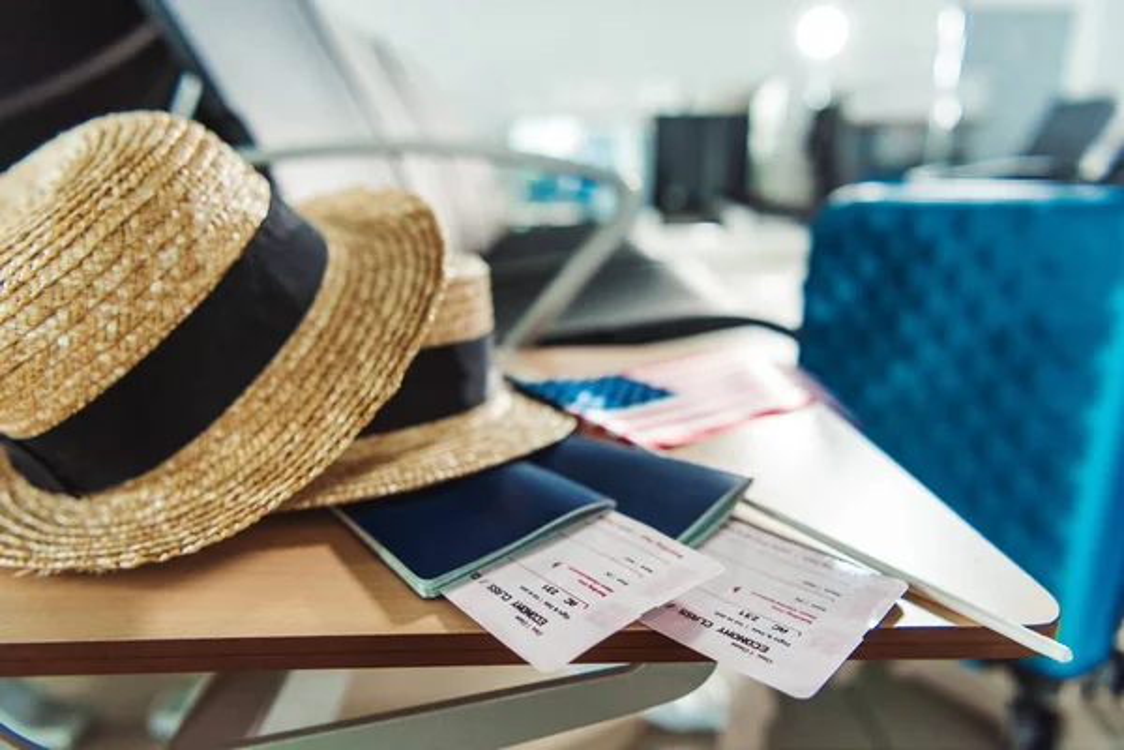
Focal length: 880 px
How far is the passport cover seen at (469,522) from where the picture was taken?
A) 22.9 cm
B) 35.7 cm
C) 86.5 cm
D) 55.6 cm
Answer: B)
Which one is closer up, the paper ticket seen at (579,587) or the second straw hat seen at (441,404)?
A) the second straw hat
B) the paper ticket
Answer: B)
